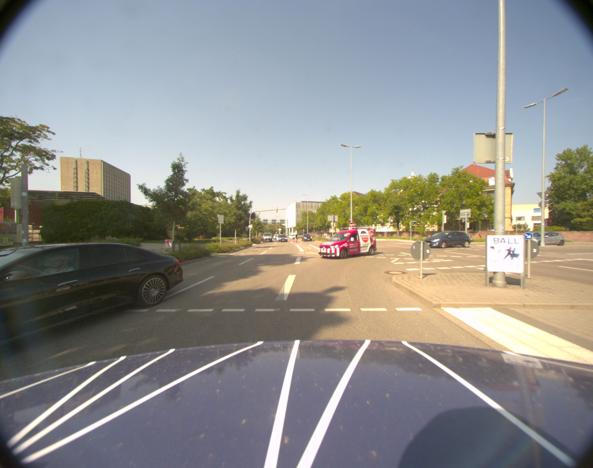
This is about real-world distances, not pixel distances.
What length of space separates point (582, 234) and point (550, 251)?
51.8 metres

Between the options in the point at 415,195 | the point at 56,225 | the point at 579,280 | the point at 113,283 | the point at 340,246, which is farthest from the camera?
the point at 415,195

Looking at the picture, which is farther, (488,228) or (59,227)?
(488,228)

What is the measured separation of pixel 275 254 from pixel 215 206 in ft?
61.5

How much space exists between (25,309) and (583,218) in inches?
3126

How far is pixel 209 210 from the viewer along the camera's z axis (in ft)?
96.4

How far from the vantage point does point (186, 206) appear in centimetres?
1212

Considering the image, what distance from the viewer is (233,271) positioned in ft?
32.0

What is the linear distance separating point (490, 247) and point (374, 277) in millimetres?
3367

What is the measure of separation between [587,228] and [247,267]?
73.4m

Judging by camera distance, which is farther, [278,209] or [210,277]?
[278,209]

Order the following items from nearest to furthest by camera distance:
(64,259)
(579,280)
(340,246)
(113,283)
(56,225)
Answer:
1. (64,259)
2. (113,283)
3. (579,280)
4. (340,246)
5. (56,225)

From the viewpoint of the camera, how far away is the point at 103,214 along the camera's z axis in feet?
91.7

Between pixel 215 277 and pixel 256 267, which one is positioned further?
pixel 256 267

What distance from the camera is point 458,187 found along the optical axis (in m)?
52.5

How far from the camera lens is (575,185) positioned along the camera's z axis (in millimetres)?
50654

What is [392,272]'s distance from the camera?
8.52 m

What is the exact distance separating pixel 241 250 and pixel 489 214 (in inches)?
2433

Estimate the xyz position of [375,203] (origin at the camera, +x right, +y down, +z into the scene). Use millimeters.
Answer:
(25580, -10630, 68267)

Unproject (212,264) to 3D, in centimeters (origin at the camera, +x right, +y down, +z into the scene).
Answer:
(-489, 163, 1196)

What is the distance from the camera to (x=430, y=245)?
61.0 ft

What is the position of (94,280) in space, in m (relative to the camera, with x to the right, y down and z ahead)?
(-3.56, 0.77, 3.64)

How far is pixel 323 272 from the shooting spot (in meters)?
9.02
